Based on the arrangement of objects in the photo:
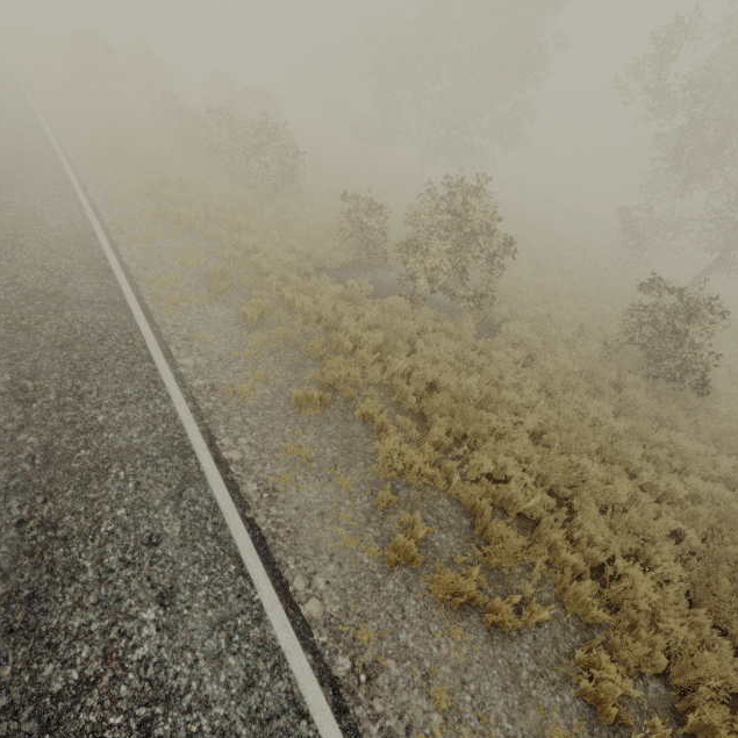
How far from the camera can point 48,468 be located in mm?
4385

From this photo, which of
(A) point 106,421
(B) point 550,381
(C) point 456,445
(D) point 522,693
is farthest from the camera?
(B) point 550,381

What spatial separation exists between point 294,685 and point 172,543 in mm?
1918

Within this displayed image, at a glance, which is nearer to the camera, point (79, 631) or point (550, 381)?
point (79, 631)

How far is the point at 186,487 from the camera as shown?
471 centimetres

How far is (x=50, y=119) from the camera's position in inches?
698

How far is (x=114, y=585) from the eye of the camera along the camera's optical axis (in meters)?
3.66

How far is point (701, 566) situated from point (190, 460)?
7761 millimetres

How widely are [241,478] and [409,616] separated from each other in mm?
2764

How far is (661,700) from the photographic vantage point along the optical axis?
4353 millimetres

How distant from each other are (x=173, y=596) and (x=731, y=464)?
11299mm

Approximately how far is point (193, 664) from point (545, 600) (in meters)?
4.25

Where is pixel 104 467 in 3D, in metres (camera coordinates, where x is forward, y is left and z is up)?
(4.59, 3.28, -1.22)

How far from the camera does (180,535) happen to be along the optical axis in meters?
4.22

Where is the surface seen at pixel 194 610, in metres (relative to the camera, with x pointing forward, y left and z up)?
(3.69, 1.73, -2.40)

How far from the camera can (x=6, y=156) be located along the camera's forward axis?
1201 centimetres

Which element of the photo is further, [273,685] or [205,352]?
[205,352]

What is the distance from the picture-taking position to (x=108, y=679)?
123 inches

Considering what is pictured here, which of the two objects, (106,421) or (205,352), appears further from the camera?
(205,352)

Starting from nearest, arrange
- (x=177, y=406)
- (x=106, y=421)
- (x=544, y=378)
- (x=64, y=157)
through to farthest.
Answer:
(x=106, y=421)
(x=177, y=406)
(x=544, y=378)
(x=64, y=157)

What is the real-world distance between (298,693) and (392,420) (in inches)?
165

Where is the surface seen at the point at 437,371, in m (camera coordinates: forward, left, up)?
(8.50, -1.56, -0.05)
